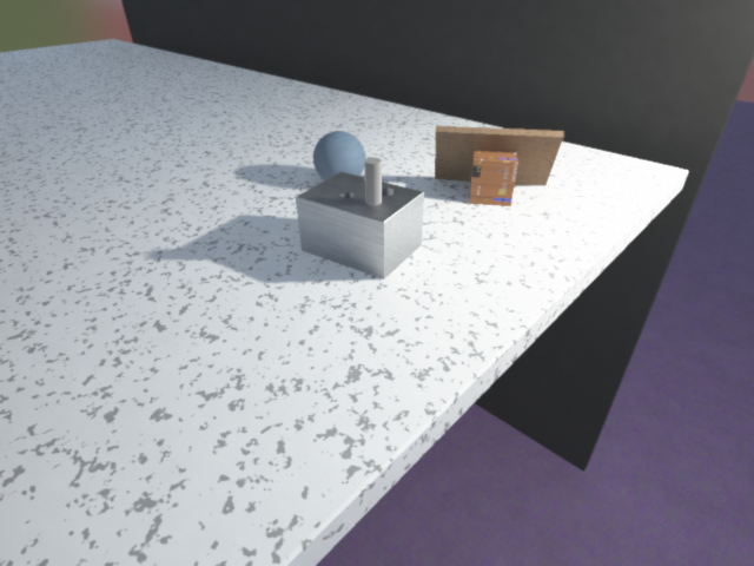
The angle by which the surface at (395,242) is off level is 90 deg.
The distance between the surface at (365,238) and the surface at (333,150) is 8 inches.
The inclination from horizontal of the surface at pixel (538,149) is 60 deg.
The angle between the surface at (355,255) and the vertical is 0 deg.
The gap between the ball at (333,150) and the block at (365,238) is 3 inches.
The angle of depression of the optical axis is 35 deg.
